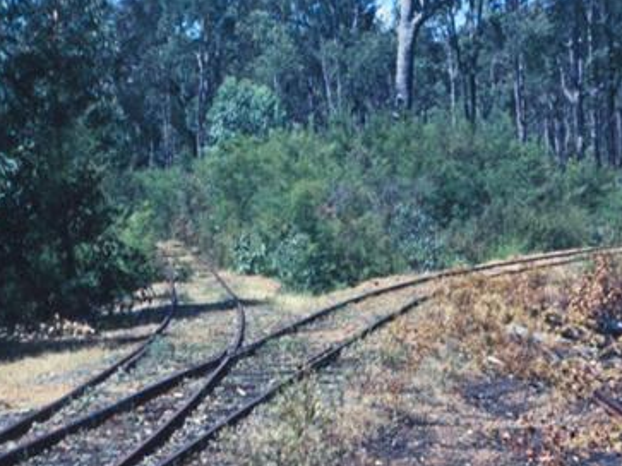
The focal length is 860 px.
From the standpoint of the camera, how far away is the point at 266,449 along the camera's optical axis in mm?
6874

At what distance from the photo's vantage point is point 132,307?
58.4ft

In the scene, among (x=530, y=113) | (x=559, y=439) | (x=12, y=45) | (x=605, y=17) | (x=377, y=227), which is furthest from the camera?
(x=530, y=113)

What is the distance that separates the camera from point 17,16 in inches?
593

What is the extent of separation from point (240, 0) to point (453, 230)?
31527mm

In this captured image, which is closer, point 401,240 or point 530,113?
point 401,240

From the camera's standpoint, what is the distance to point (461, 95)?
5926 centimetres

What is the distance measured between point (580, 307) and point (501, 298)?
1118 mm

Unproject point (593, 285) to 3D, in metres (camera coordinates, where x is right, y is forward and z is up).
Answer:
(4.20, 12.85, -0.79)

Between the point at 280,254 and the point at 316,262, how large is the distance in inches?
56.3

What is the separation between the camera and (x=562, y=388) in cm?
928

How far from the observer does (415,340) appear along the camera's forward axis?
11713 mm

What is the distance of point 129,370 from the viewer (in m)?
11.4

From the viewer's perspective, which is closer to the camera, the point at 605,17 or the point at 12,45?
the point at 12,45

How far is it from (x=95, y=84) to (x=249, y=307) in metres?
5.29

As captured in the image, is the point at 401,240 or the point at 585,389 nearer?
the point at 585,389

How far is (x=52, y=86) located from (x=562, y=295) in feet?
31.2

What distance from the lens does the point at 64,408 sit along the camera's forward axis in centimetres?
933

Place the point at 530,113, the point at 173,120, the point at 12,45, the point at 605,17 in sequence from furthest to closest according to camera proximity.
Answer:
the point at 530,113, the point at 173,120, the point at 605,17, the point at 12,45

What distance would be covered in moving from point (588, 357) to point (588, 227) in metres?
18.2

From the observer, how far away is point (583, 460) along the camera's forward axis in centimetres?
724

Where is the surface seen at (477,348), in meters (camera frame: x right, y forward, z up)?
(2.19, 11.32, -1.54)

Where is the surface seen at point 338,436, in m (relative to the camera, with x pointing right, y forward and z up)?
(0.25, 7.63, -1.83)
